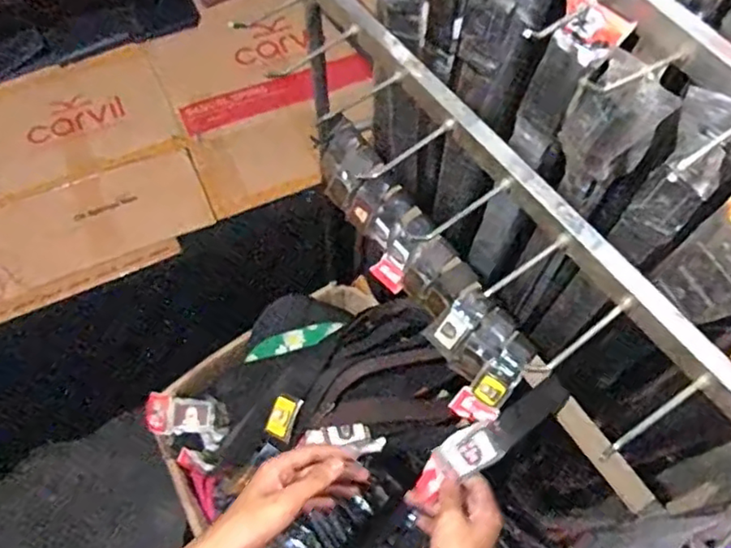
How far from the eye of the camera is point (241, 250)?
43.81 inches

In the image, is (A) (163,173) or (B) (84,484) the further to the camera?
(B) (84,484)

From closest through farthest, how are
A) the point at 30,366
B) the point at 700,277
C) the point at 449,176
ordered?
the point at 700,277
the point at 449,176
the point at 30,366

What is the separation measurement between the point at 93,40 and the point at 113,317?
0.529 m

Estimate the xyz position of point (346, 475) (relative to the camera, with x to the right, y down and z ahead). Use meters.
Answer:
(-0.019, 0.196, 0.609)

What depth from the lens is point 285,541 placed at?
77.6 centimetres

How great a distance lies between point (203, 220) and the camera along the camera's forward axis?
1056 mm

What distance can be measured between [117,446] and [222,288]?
41.4 centimetres

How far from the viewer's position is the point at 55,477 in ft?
4.071

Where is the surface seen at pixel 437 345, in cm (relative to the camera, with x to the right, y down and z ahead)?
(9.1, 9.1, 79.3)

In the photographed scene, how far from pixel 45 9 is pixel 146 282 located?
0.502 metres

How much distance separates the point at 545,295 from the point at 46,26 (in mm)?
975

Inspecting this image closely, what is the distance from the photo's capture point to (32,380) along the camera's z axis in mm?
1101

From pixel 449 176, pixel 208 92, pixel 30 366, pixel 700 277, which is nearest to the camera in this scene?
pixel 700 277

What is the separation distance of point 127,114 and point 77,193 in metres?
0.177

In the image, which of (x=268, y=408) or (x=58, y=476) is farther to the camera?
(x=58, y=476)

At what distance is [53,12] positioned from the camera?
3.562 feet

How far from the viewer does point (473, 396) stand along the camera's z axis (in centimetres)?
77.0

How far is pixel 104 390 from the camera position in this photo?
1.173m

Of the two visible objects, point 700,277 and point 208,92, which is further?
point 208,92

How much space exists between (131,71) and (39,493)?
84.7 centimetres

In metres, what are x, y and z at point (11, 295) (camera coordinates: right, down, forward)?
(-0.566, 0.034, 1.001)

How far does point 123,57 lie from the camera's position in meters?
1.208
